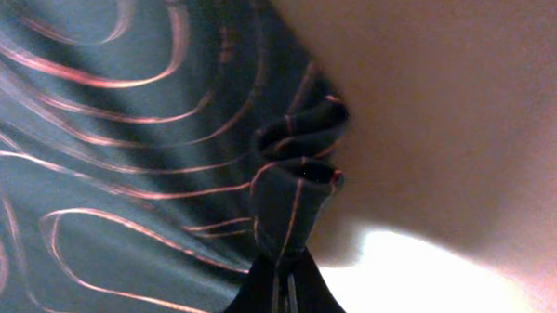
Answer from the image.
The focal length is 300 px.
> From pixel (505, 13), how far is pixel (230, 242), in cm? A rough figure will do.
Approximately 11 cm
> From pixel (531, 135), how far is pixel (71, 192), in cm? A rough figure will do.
Approximately 16 cm
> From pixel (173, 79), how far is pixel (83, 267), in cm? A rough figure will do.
Approximately 10 cm
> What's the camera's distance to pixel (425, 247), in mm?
Approximately 90 mm
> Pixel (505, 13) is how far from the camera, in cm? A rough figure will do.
Approximately 7 cm
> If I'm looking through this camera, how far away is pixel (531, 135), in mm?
Approximately 75 mm
